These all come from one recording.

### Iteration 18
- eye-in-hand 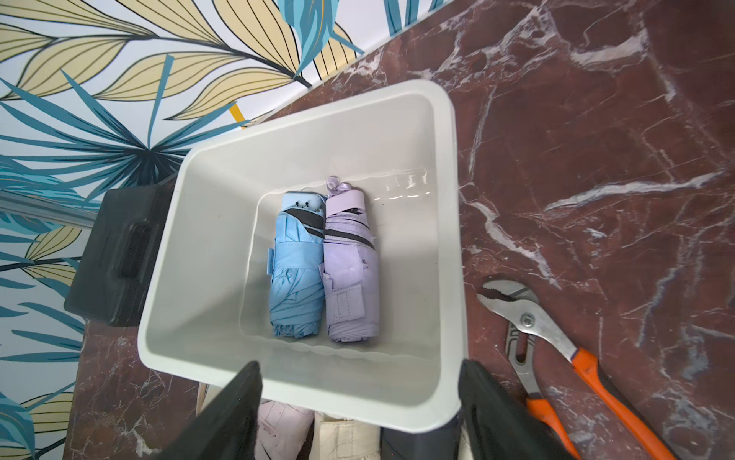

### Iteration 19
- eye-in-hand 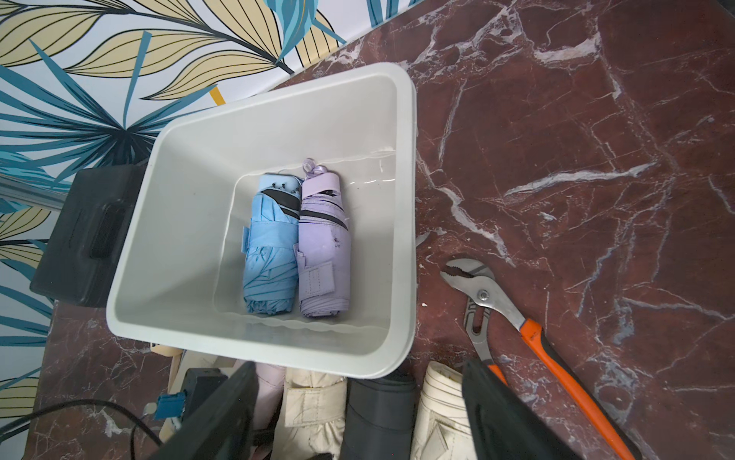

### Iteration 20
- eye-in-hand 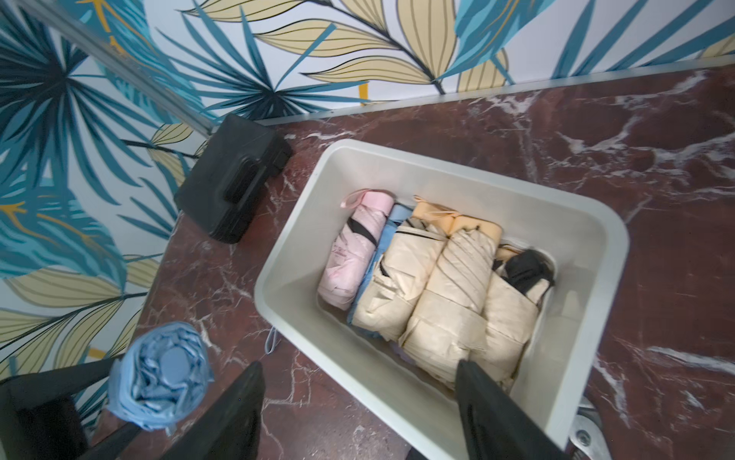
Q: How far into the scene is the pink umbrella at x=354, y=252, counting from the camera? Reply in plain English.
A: About 340 mm.
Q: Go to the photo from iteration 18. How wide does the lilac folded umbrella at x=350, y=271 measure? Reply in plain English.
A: roughly 64 mm
